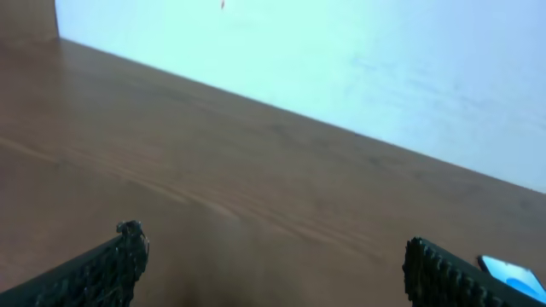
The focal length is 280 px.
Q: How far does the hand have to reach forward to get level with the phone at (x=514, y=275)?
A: Roughly 180 millimeters ahead of the tips.
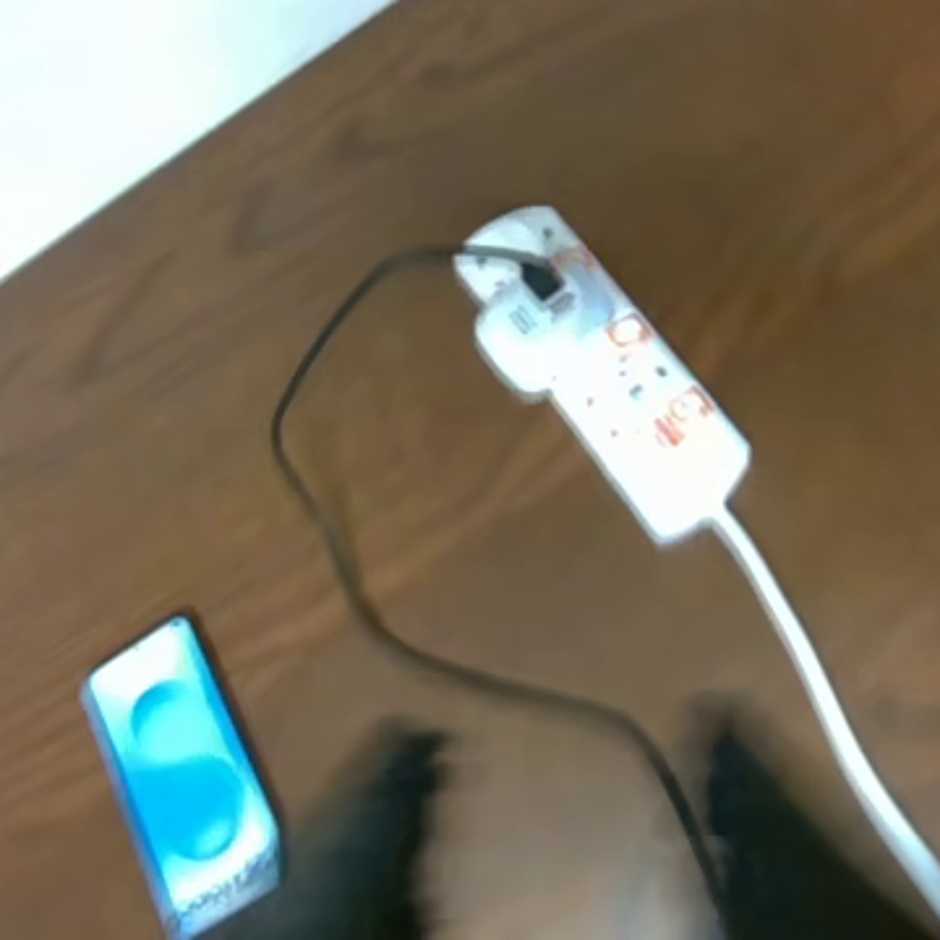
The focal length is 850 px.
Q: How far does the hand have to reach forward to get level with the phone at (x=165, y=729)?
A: Roughly 297 millimeters ahead of the tips.
